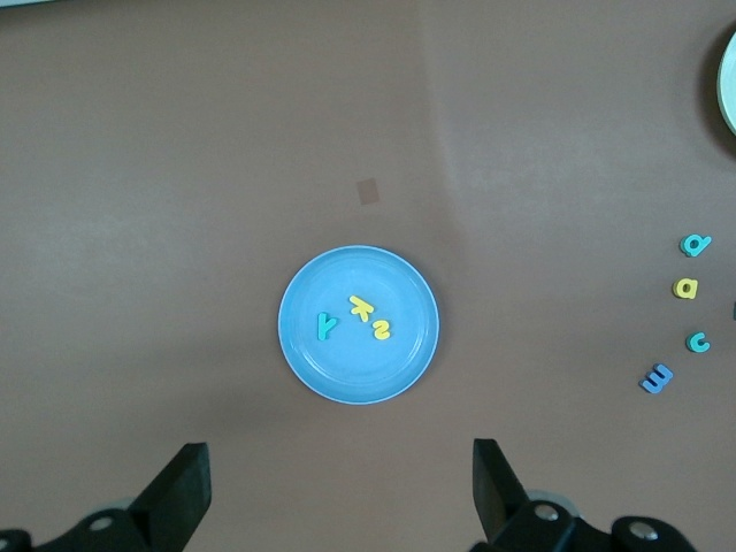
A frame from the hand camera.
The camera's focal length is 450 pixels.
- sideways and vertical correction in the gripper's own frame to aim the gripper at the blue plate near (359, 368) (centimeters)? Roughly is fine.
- 1 cm to the left, 8 cm down.
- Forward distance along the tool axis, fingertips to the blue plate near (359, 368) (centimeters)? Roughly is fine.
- Approx. 40 cm.
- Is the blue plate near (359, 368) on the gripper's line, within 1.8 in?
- No.
